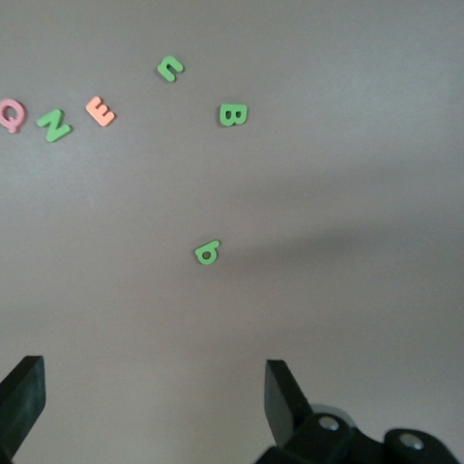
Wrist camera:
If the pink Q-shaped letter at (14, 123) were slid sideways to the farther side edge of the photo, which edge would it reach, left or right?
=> right
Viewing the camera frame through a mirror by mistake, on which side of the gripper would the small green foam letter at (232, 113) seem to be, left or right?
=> left
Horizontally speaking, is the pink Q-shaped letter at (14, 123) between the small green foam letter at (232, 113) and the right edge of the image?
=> no
